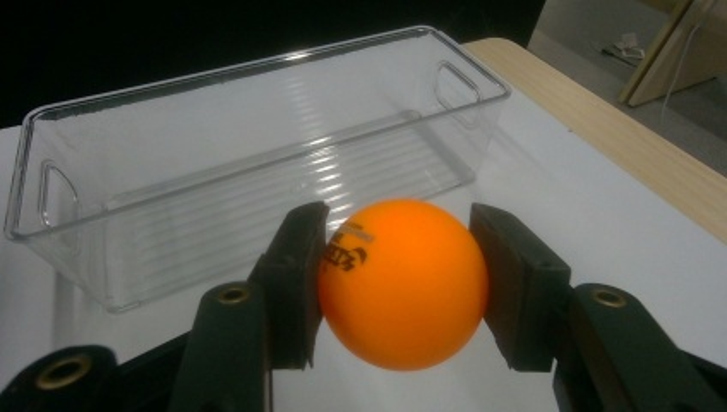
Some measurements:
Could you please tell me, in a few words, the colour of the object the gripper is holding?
Bright orange
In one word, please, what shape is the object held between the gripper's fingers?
Sphere
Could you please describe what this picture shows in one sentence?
A dark gripper holds an orange ball with black markings above a white surface, with a clear, empty plastic container behind it.
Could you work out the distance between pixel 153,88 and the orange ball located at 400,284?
215 mm.
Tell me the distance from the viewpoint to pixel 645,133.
348 mm.
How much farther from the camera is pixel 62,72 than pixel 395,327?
918 mm.
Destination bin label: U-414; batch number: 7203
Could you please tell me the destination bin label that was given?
The destination bin label is U-414.
